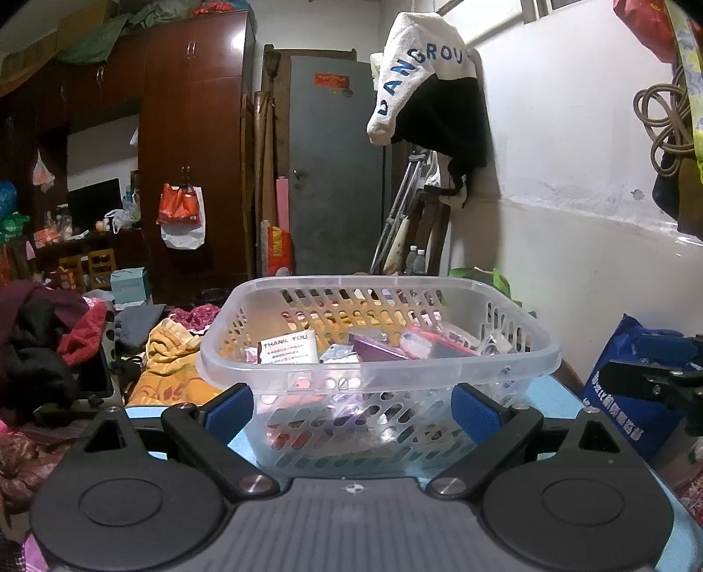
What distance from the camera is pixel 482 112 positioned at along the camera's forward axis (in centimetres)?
105.3

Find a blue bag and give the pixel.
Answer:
(634, 419)

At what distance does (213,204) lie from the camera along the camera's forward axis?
2.032 meters

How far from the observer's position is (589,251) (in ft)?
2.296

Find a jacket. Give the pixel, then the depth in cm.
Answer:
[431, 88], 94.5 cm

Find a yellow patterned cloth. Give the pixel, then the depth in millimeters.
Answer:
(176, 374), 871 millimeters

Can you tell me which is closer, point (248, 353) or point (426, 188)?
point (248, 353)

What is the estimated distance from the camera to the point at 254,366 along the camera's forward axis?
0.201m

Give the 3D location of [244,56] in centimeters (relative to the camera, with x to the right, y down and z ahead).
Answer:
(-75.8, -182.9, 171.3)

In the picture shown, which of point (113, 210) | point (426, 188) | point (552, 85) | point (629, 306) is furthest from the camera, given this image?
point (113, 210)

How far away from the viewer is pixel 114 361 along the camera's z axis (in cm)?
75.8

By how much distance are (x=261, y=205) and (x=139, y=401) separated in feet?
6.401

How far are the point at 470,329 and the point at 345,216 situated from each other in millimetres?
2336

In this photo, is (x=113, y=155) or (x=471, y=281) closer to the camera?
(x=471, y=281)

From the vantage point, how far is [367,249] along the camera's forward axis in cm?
269.9

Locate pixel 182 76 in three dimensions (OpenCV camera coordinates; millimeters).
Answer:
(-1174, -1641, 1605)

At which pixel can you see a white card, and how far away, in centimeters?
(288, 349), 26.2 centimeters

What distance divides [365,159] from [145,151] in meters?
1.705

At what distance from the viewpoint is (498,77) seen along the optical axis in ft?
3.023

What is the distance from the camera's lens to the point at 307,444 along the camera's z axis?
24.4 cm

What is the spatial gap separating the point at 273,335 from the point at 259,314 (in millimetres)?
32

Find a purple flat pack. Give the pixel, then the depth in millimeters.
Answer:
(380, 351), 291 millimeters
